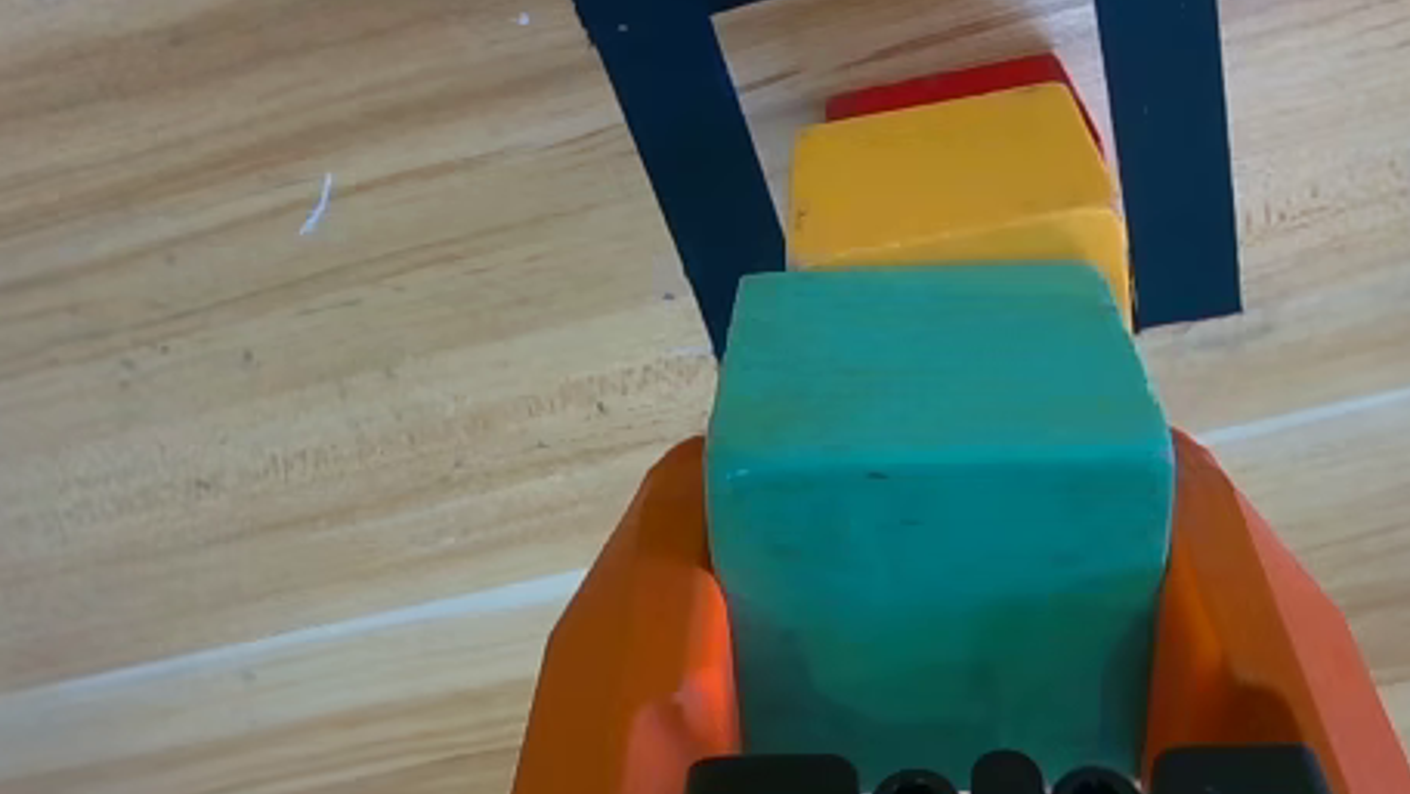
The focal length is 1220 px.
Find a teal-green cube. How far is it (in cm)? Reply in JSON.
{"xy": [935, 443], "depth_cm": 10.6}
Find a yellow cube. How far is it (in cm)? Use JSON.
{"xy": [991, 177], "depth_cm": 14.6}
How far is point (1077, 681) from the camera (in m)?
0.12
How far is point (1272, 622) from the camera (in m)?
0.10
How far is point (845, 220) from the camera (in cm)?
14.4
